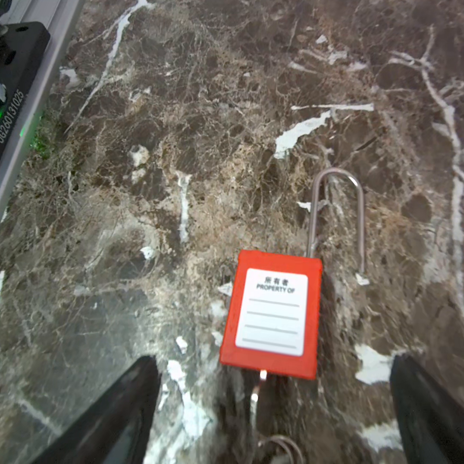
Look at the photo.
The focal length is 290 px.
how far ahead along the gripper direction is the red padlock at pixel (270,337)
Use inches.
Around 0.8 inches to go.
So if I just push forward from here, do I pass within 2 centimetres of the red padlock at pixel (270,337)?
Yes
